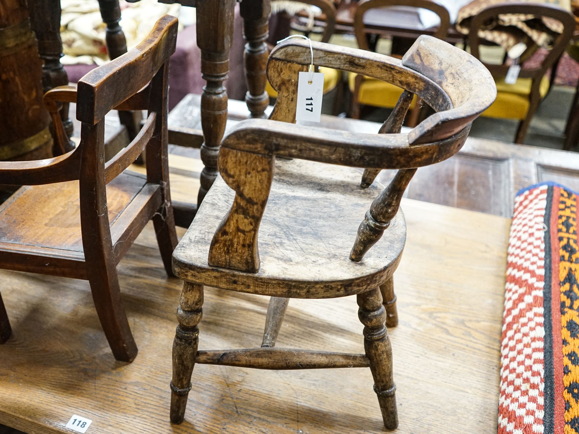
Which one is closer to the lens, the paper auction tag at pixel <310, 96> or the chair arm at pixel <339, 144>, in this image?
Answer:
the chair arm
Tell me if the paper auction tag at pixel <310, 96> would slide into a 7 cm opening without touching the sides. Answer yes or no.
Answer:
yes
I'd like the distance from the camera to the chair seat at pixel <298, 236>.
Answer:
107.0 cm
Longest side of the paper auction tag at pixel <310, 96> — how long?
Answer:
7.2 cm
